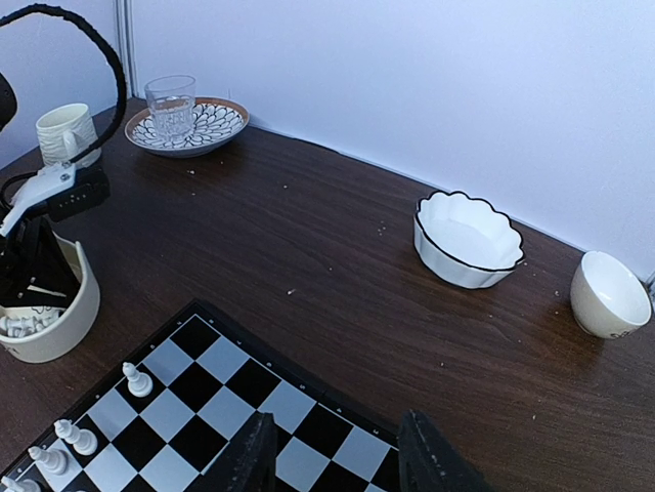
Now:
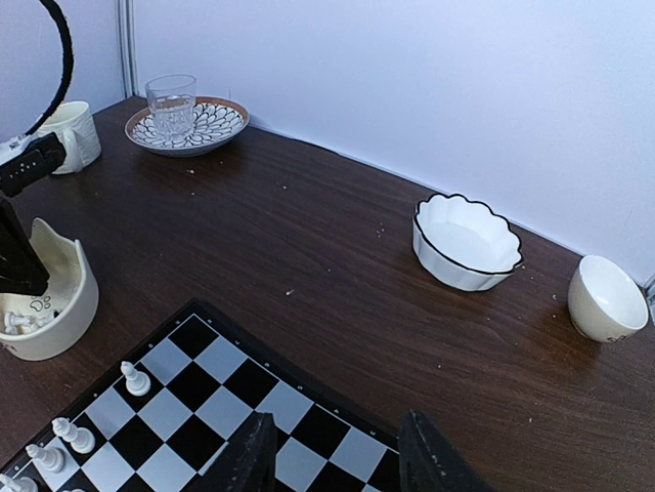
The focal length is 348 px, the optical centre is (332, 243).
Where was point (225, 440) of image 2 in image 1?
[228, 440]
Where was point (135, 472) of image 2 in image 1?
[138, 473]
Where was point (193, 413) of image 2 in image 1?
[196, 414]
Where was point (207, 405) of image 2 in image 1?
[209, 405]
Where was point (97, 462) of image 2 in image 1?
[100, 464]
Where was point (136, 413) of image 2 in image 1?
[138, 414]
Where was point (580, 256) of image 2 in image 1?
[582, 252]
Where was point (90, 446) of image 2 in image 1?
[93, 447]
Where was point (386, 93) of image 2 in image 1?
[386, 91]
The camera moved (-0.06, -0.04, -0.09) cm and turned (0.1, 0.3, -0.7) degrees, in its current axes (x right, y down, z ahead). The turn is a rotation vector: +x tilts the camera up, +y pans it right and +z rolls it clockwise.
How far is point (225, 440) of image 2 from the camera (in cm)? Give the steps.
Same point in image 1: (228, 440)
Lens distortion: too large to triangulate
Depth ≈ 20.7 cm
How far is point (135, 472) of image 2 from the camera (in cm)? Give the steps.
Same point in image 1: (138, 473)
Lens distortion: too large to triangulate
Depth ≈ 17.4 cm
